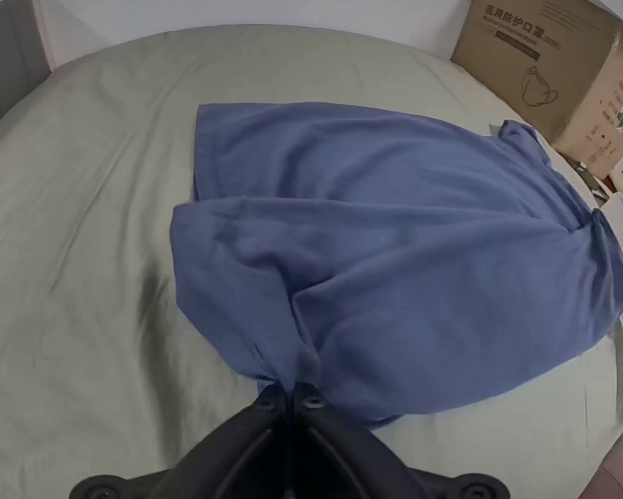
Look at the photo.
Q1. Now find how far the spot at pixel x=209, y=163 is from the spot at pixel x=369, y=422. (Unit: centimeters)
A1. ~22.5 centimeters

Q2. Where along the depth axis is the spot at pixel x=477, y=246, counting from the camera in centimeters?
A2. ~20.7 centimeters

Q3. Depth of the spot at pixel x=292, y=198 from the viewer in centimeters?
A3. ~20.2 centimeters

Q4. Find the distance between the spot at pixel x=292, y=198 and the spot at pixel x=477, y=246. (Unit: centimeters)
A4. ~16.1 centimeters

Q5. From the camera's point of view, is the spot at pixel x=159, y=184 or the spot at pixel x=369, y=422 farther away?
A5. the spot at pixel x=159, y=184

